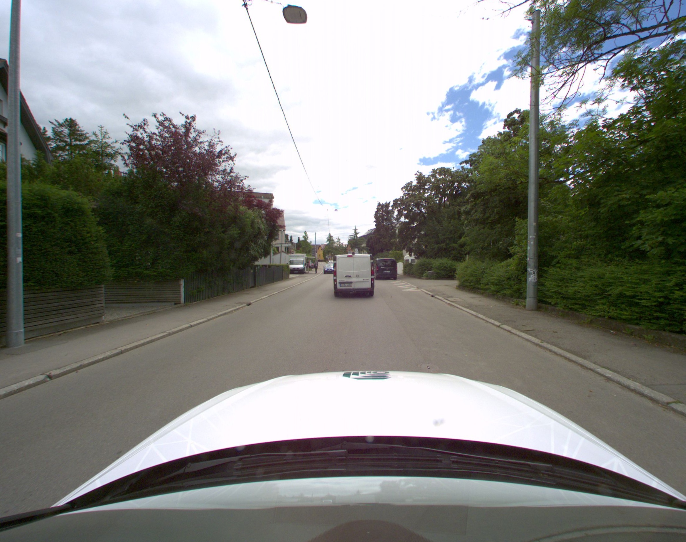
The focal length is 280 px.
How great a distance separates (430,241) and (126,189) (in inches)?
924

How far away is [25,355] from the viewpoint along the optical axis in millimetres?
5201

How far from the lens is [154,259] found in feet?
34.8

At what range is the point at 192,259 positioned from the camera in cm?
1118

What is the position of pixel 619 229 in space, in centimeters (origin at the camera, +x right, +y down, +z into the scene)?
(674, -100, 643)

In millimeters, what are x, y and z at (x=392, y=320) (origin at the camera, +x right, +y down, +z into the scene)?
(1317, 1274, 7372)

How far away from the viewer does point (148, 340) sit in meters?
6.35

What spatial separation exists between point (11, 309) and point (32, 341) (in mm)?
686

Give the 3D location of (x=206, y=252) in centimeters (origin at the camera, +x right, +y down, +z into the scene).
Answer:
(-541, -72, 1183)

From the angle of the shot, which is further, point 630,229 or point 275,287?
point 275,287

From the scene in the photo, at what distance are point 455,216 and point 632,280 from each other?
21.8 m

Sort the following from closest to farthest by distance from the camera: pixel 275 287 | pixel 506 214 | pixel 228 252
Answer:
1. pixel 228 252
2. pixel 506 214
3. pixel 275 287

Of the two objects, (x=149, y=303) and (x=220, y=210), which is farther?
(x=220, y=210)

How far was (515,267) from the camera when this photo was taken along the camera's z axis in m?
9.66

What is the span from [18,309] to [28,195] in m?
2.18

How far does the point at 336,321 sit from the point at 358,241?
49.2m

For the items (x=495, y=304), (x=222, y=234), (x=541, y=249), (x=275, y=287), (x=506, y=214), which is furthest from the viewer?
(x=275, y=287)

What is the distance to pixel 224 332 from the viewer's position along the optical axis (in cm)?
683

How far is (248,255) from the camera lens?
16.0m

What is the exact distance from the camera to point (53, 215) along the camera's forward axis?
21.2 ft

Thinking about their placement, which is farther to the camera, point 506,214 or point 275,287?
point 275,287

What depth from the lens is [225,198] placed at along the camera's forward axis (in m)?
11.3

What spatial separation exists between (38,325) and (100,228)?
2473 millimetres
